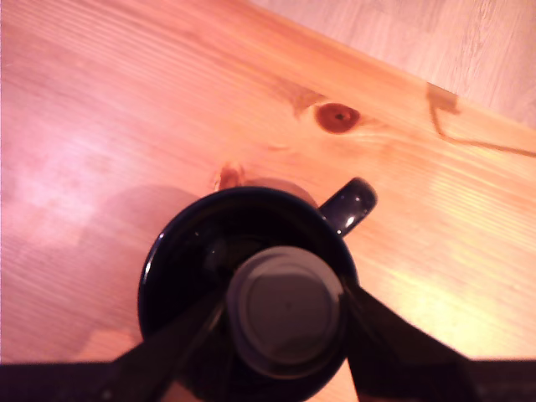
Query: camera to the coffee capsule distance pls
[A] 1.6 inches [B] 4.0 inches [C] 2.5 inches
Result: [B]
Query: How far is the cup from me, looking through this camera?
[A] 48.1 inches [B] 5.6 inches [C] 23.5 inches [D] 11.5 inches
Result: [B]
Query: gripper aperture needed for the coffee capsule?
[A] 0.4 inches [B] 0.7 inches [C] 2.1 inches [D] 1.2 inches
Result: [D]
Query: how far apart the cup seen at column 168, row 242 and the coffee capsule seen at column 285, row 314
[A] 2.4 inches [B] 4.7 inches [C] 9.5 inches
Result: [A]
